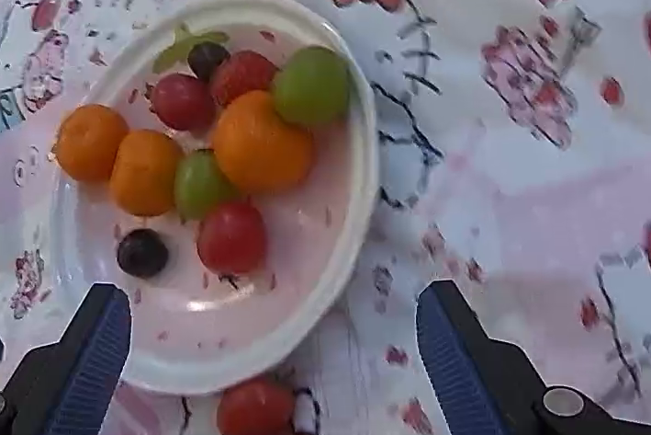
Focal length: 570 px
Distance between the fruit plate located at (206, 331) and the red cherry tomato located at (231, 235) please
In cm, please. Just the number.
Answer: 5.1
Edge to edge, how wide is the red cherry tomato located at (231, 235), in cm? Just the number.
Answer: 3.1
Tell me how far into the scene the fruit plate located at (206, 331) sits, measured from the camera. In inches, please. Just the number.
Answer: 10.0
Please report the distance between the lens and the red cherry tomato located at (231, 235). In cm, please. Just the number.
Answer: 24.2
